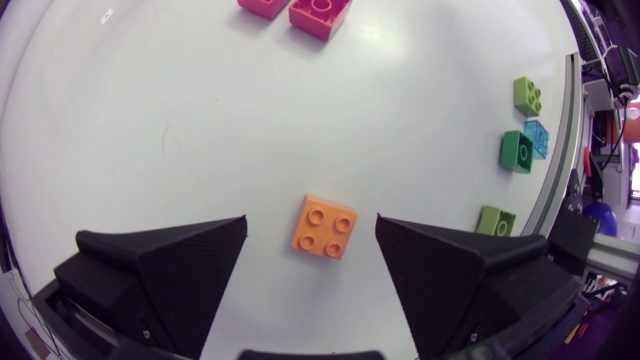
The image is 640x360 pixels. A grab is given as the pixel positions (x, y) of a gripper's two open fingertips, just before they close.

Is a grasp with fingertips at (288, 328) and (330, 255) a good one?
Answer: No

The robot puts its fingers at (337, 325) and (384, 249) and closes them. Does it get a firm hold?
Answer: No

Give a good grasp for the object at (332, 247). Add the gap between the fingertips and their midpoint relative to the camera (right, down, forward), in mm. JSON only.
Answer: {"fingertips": [[280, 211], [360, 234]], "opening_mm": 54, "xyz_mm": [7, 39, 141]}

